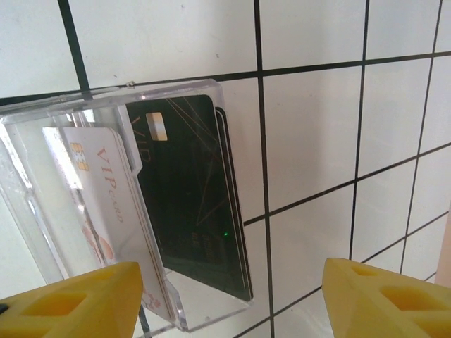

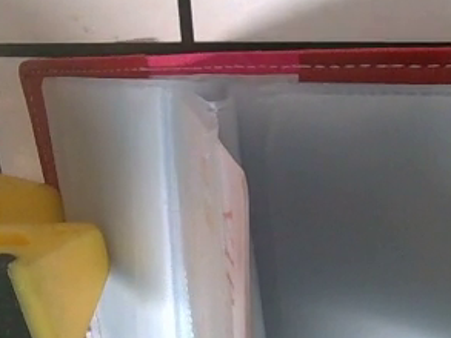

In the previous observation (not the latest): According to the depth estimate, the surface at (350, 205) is 0.255 metres from the camera.
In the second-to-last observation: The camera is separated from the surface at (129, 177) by 0.095 metres.
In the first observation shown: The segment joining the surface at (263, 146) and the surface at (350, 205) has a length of 0.122 metres.
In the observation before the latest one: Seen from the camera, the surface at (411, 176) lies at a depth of 0.297 metres.
